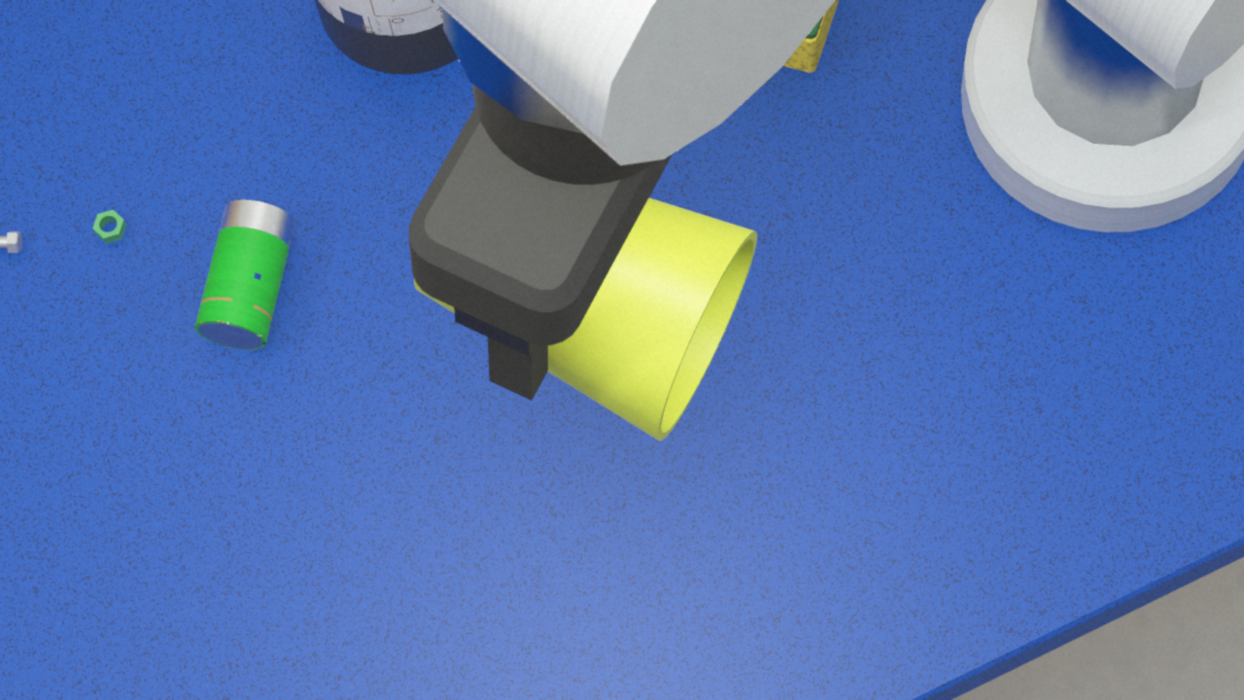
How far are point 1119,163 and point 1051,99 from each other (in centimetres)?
4.2

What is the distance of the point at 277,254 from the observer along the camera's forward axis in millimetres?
1308

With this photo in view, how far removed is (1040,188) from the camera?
129.4 cm

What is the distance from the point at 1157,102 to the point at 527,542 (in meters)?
0.338

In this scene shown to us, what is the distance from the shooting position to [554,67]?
69.7cm

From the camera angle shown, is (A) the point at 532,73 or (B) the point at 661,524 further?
(B) the point at 661,524

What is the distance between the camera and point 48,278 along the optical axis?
1337 millimetres

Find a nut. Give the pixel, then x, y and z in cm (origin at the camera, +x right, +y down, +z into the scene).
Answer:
(106, 219), at (-24.1, -6.1, 134.3)

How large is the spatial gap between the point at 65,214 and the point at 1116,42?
1.622ft

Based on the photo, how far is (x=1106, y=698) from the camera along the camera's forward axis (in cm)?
186.1

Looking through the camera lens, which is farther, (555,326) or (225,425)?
(225,425)

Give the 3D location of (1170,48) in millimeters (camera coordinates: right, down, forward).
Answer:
(217, -119, 1138)

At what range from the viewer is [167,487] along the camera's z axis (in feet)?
4.252

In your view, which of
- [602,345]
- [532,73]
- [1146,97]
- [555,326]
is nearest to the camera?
[532,73]

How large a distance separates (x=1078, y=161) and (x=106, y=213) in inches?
17.66

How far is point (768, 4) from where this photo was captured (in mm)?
724

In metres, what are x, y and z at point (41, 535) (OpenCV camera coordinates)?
(-0.261, 0.083, 1.291)

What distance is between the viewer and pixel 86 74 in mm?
1376
